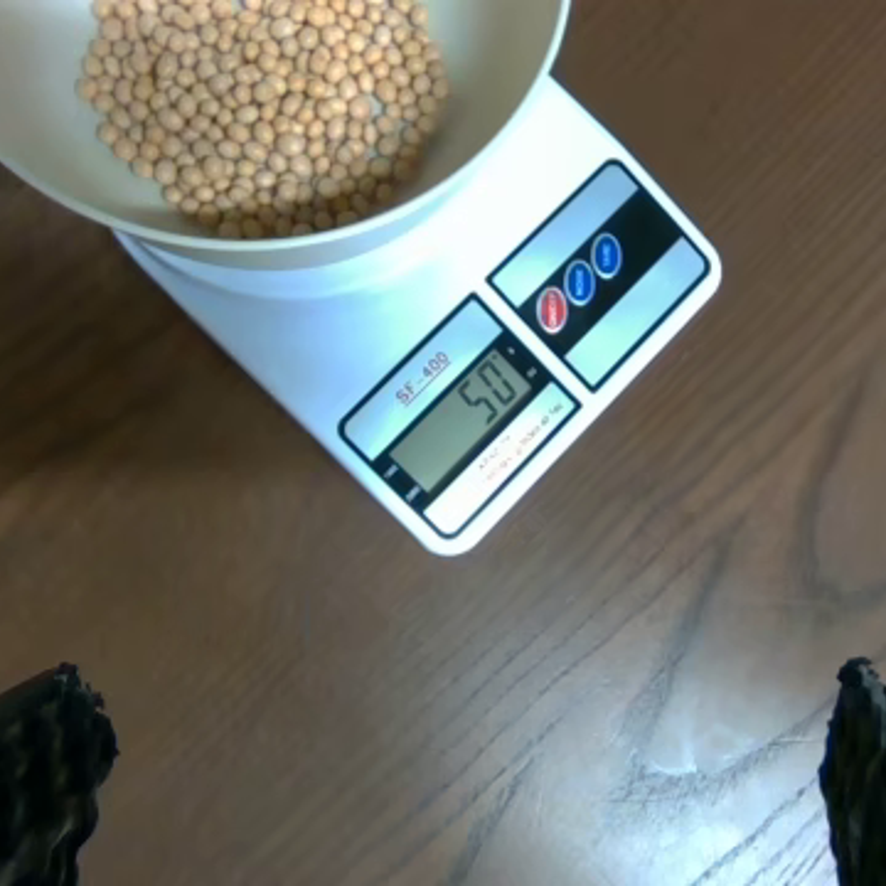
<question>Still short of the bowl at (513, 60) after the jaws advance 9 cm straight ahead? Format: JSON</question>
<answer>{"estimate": true}</answer>
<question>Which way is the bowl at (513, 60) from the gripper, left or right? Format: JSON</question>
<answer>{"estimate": "right"}</answer>
